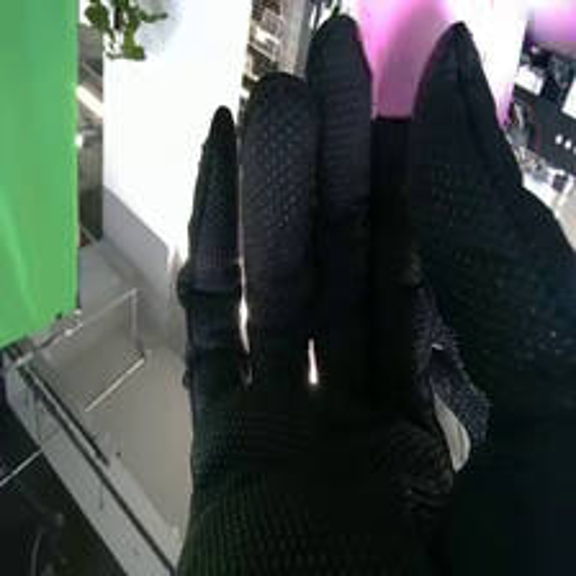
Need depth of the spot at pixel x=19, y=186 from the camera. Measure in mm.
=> The spot at pixel x=19, y=186 sits about 958 millimetres away.
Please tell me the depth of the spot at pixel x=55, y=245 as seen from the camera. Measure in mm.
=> The camera is 1094 millimetres from the spot at pixel x=55, y=245.
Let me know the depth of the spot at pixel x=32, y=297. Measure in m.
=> The camera is 1.09 metres from the spot at pixel x=32, y=297.
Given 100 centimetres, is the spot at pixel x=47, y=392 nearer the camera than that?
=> no
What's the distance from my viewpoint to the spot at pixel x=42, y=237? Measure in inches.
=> Estimated at 42 inches.
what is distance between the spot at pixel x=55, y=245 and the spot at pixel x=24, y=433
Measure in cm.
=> Straight line: 155 centimetres.
